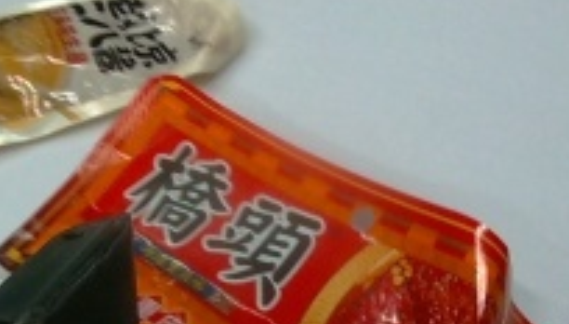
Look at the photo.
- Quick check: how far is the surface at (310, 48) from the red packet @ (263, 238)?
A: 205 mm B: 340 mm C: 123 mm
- C
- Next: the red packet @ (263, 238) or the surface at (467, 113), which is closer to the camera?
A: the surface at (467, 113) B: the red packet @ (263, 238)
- B
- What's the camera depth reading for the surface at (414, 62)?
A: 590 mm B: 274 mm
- B
